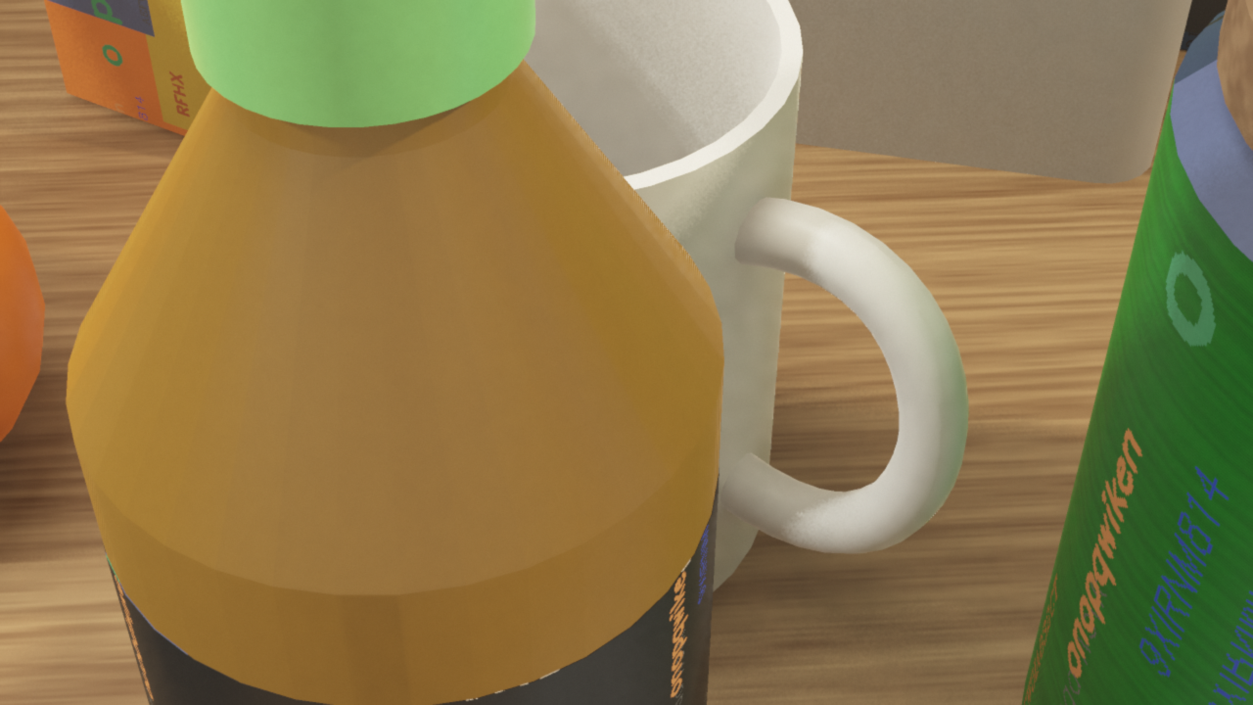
(1) What is the distance between the camera and the point at (816, 304)?
Solution: It's about 364 millimeters away.
(2) depth of the point at (719, 501)
Solution: It's roughly 295 millimeters from the lens.
(3) How far away does the point at (1205, 356) sit from the point where this was shot?
Solution: That's 198 millimeters.
(4) From the camera's point of view, is the point at (444, 609) or the point at (828, 66) farther away?
Solution: I think the point at (828, 66).
